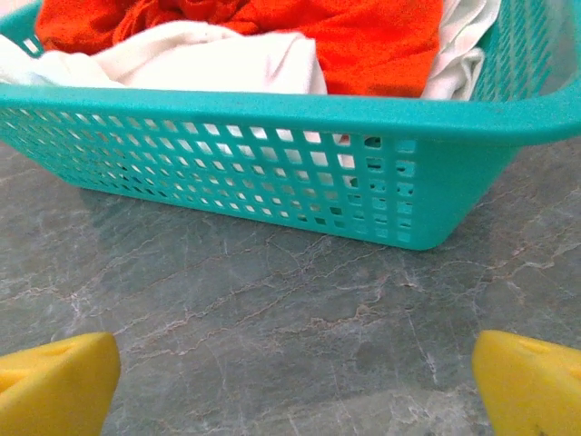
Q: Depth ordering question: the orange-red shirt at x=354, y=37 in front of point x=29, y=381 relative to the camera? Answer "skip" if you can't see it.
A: no
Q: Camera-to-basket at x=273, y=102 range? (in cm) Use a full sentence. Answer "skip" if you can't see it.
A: The camera sees the basket at x=273, y=102 at a depth of 10.9 centimetres.
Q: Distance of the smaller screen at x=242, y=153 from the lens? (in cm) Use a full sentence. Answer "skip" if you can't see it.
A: skip
